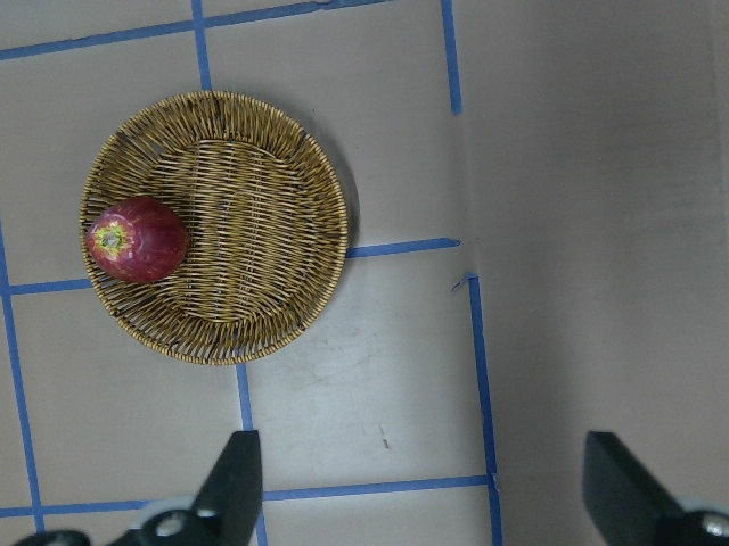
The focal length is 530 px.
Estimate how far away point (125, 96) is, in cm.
52.2
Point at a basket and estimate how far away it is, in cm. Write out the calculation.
Position in the image: (252, 187)
Endpoints: (214, 91), (214, 364)
Span in pixels = 364 - 91 = 273 px
Actual span ≈ 25.1 cm
Distance = focal length * actual span / span in pixels = 530 * 25.1 / 273 = 48.7 cm
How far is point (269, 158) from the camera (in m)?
0.511
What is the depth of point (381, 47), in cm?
50.5
